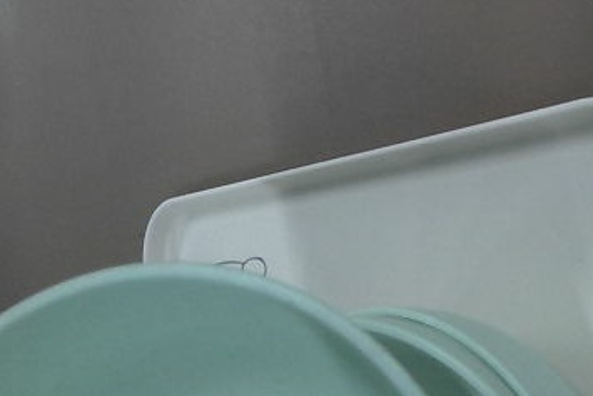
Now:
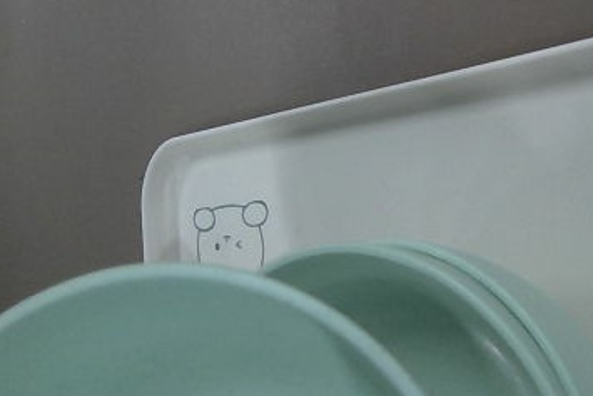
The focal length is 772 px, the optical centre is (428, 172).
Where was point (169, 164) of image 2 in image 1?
[168, 223]
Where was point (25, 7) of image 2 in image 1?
[19, 70]
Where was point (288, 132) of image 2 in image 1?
[281, 192]
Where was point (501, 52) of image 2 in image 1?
[481, 113]
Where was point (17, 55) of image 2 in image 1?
[13, 117]
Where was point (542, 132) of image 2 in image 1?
[523, 190]
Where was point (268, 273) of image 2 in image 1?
hidden
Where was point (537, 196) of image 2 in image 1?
[522, 250]
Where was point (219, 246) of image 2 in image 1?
hidden
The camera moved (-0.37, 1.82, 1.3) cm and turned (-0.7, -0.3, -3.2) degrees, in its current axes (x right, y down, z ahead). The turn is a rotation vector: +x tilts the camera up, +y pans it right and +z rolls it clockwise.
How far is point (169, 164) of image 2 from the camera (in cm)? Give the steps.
Same point in image 1: (168, 223)
Lens distortion: small
Without the rotation = (168, 223) rotated by (0.7, 0.3, 3.2) degrees = (170, 199)
Shift in y = 199 - 164 = 35 px
Pixels from centre = 199 - 172 = 27 px
Depth = (focal length × move down - pixels from centre × move ahead) / shift = (772 × 1.82 - 27 × 1.3) / 35 = (1405.04 - 35.1) / 35 = 1369.94 / 35 = 39.1 cm
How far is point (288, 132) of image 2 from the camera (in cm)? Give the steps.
Same point in image 1: (281, 192)
Lens distortion: small
Without the rotation = (281, 192) rotated by (0.7, 0.3, 3.2) degrees = (285, 174)
Shift in y = 174 - 132 = 42 px
Pixels from centre = 174 - 172 = 2 px
Depth = (focal length × move down - pixels from centre × move ahead) / shift = (772 × 1.82 - 2 × 1.3) / 42 = (1405.04 - 2.6) / 42 = 1402.44 / 42 = 33.4 cm
